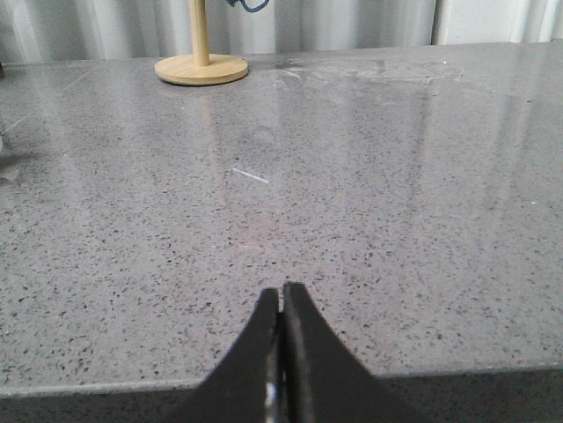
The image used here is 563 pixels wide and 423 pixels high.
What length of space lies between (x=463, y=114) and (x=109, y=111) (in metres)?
0.37

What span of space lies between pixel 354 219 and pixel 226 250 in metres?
0.09

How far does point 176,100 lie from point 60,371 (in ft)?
1.23

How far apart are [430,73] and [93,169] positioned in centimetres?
44.6

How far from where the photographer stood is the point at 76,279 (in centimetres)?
23.5

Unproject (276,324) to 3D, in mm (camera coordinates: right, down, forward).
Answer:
(0, 26, 91)

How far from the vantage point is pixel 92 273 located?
0.24 metres

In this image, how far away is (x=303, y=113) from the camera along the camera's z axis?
1.505 feet

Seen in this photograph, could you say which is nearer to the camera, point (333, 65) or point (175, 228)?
point (175, 228)

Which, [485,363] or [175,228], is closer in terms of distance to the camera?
[485,363]

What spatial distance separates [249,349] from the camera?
82 millimetres

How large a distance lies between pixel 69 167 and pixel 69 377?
218mm

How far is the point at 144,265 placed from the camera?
0.799ft

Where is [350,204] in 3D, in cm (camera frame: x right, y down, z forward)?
(4.9, 0.2, 29.4)

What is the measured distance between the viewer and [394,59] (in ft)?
2.17

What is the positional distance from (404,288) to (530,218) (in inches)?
4.47

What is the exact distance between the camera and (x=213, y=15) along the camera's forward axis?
27.91 inches

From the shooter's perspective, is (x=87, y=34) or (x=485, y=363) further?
(x=87, y=34)

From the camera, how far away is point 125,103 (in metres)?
0.50

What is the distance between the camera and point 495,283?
0.22 m

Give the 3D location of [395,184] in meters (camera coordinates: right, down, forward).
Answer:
(0.085, -0.012, 0.317)

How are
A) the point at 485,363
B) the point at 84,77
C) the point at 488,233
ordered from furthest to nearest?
the point at 84,77, the point at 488,233, the point at 485,363

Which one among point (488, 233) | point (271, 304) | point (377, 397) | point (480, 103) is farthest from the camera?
point (480, 103)
